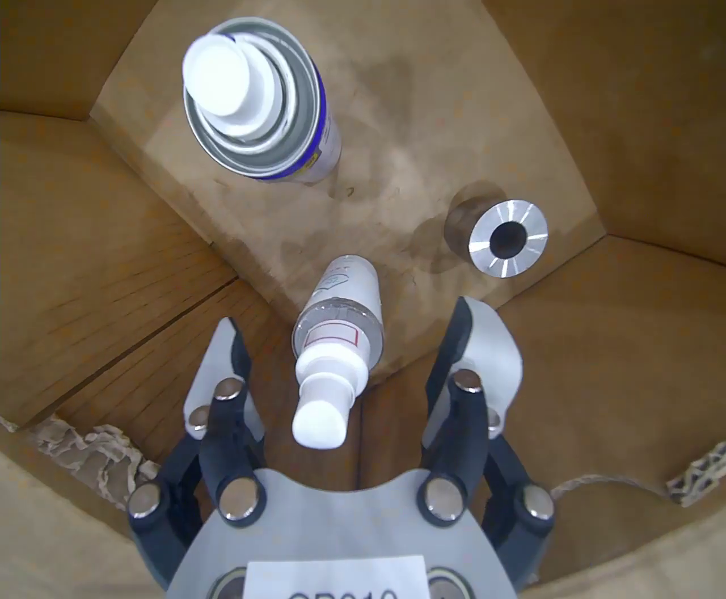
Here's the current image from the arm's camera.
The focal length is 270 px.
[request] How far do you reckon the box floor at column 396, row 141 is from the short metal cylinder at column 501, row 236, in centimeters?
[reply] ~8.7 centimeters
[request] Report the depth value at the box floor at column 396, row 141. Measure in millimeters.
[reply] ~170 millimeters
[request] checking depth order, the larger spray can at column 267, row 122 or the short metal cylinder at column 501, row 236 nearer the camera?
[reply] the larger spray can
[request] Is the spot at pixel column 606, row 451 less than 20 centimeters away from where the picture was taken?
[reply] yes
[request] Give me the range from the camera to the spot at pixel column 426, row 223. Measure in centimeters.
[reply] ~18.8 centimeters
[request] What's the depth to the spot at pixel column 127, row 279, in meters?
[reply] ~0.143 meters
